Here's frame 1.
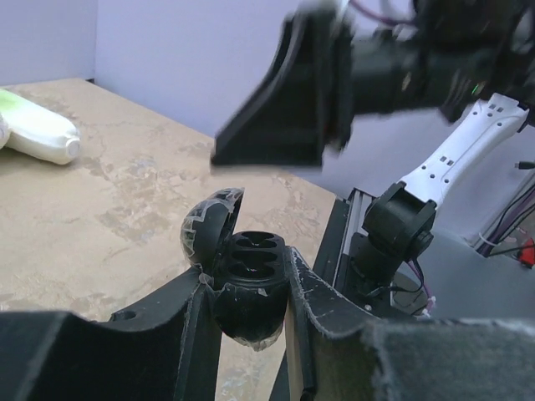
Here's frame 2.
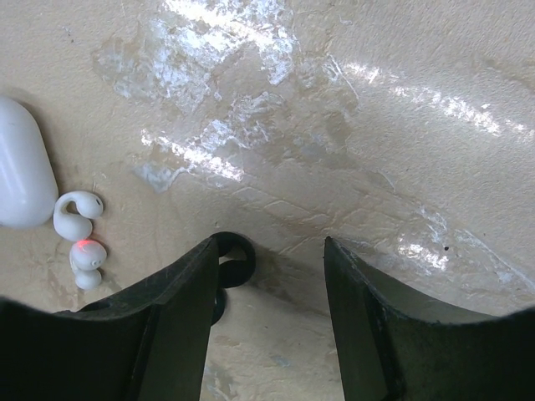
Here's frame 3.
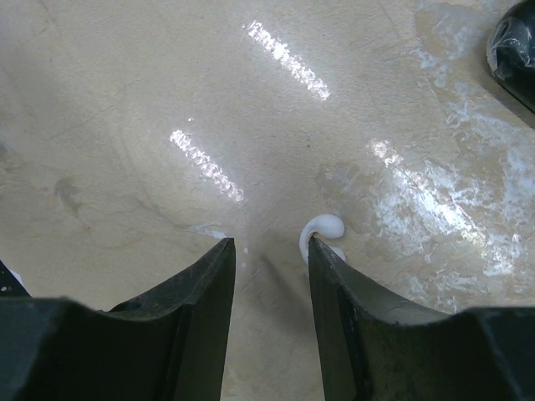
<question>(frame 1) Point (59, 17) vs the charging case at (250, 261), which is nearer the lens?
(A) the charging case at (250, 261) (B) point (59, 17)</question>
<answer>(A)</answer>
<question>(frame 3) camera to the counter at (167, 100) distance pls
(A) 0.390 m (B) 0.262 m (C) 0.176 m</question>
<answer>(C)</answer>
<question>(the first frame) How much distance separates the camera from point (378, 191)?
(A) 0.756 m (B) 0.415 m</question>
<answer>(A)</answer>
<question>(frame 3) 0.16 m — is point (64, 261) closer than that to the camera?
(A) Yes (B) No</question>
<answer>(B)</answer>
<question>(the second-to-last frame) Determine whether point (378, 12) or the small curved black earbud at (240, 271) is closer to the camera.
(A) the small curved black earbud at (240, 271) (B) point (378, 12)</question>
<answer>(B)</answer>
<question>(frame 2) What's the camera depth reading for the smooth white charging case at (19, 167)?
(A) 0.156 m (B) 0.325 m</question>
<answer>(A)</answer>
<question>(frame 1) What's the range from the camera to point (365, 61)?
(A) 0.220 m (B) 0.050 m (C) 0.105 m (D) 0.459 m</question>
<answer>(A)</answer>
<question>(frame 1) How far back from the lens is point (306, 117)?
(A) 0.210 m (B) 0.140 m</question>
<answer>(A)</answer>
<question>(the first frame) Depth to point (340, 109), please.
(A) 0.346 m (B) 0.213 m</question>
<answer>(B)</answer>
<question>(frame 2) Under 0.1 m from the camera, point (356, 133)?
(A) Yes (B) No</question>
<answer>(B)</answer>
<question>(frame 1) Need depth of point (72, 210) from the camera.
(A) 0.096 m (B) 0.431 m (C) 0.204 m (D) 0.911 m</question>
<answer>(B)</answer>
